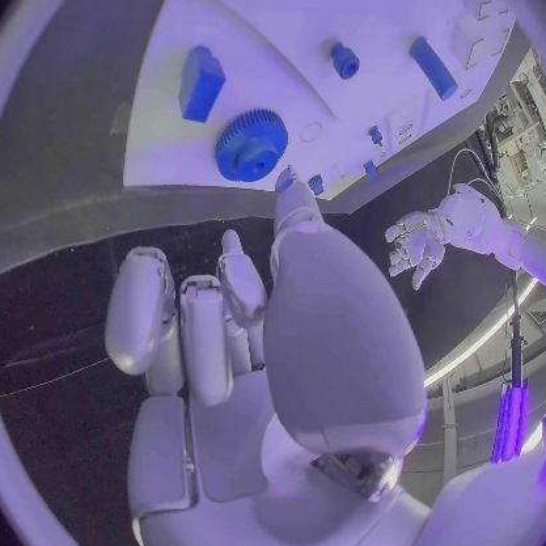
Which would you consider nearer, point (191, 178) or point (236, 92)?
point (236, 92)

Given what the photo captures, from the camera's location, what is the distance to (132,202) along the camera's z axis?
12.0cm

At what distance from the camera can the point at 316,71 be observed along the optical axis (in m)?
0.073

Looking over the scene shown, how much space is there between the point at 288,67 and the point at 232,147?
0.183 feet

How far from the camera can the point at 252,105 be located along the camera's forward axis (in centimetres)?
9.6

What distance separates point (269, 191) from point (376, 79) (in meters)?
0.165

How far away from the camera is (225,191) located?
0.595 ft

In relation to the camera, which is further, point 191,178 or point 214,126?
point 191,178

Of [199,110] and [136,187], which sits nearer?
[199,110]

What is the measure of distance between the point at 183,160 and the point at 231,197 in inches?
3.41

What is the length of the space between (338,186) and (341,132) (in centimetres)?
17.4

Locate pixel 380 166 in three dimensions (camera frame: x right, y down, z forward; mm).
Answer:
(226, -179, 306)

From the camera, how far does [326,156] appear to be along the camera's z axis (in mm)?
197

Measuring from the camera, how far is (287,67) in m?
0.077

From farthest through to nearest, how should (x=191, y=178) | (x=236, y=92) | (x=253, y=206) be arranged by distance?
1. (x=253, y=206)
2. (x=191, y=178)
3. (x=236, y=92)

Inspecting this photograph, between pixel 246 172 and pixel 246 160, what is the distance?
0.038ft

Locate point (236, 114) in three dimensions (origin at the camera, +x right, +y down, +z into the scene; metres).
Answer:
(-0.025, -0.084, 0.098)

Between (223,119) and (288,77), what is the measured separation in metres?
0.048

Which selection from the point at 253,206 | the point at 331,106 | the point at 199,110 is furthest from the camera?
the point at 253,206

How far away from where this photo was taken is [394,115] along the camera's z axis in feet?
0.468

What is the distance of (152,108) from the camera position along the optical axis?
66mm

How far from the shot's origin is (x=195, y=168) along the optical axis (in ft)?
0.416

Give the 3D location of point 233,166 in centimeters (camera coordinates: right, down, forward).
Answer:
(-3.0, -6.3, 12.1)
